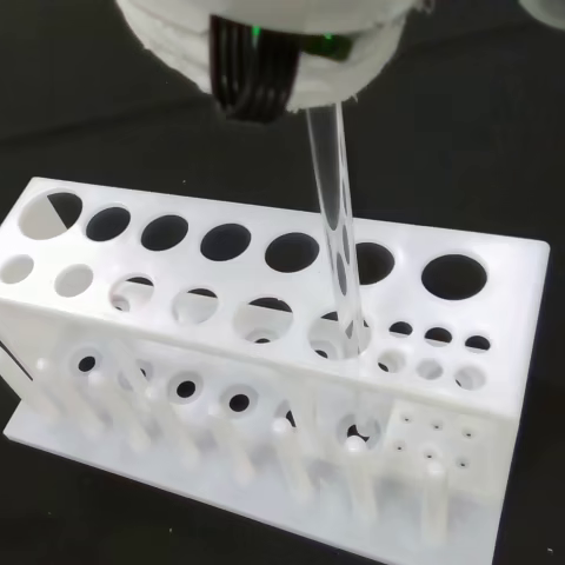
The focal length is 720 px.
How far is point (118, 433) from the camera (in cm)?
35.2
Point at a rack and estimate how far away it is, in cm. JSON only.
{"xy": [259, 354], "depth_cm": 25.6}
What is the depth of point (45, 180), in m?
0.348
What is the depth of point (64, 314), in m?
0.293
